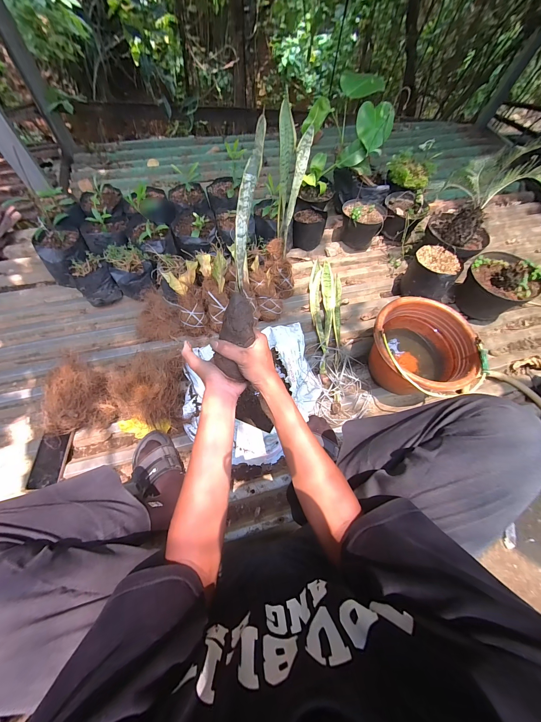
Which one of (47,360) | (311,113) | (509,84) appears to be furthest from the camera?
(509,84)

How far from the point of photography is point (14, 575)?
0.26m

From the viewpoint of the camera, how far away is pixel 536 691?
0.506 ft

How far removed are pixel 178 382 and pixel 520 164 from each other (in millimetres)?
1241

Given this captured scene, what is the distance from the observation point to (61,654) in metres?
0.27

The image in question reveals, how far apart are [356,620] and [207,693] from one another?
0.14 m

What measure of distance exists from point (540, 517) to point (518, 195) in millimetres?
1549

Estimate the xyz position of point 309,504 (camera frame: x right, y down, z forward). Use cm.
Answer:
(5.9, 21.4, 39.6)

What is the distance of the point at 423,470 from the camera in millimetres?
354

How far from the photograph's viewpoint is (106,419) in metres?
0.71

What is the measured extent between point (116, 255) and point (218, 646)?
3.207ft

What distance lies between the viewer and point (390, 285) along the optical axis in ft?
3.38

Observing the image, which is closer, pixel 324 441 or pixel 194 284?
pixel 324 441

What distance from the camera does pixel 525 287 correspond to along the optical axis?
2.850ft

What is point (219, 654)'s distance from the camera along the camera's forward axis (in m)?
0.26

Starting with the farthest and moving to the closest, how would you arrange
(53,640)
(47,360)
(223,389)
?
(47,360), (223,389), (53,640)

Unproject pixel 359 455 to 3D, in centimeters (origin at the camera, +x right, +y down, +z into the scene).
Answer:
(16.0, 17.0, 47.6)

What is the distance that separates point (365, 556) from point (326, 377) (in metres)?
0.53

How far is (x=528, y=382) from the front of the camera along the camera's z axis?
84.5 centimetres

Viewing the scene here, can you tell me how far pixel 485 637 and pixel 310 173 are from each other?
1215mm

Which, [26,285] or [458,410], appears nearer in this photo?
[458,410]

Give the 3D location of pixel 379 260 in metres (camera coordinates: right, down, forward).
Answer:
(0.449, -0.417, 1.099)

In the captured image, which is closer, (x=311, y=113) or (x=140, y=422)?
(x=140, y=422)
